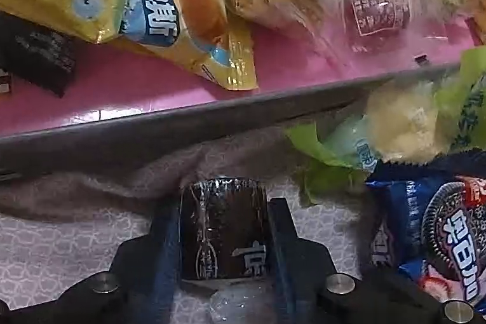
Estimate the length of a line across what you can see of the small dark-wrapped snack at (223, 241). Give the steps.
Physical size ~ 3.0 cm
Edges: (222, 176), (225, 282)
Apparent size = sqrt((225 - 222)**2 + (282 - 176)**2) = 106 px
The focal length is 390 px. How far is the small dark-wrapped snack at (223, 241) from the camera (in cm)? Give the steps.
Depth = focal length * physical size / apparent size = 390 * 3.0 / 106 = 11.0 cm
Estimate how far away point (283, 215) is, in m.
0.106
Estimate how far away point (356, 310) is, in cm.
6.8
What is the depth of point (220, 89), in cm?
12.7
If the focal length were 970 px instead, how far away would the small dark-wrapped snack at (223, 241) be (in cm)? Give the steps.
Depth = focal length * physical size / apparent size = 970 * 3.0 / 106 = 27.5 cm
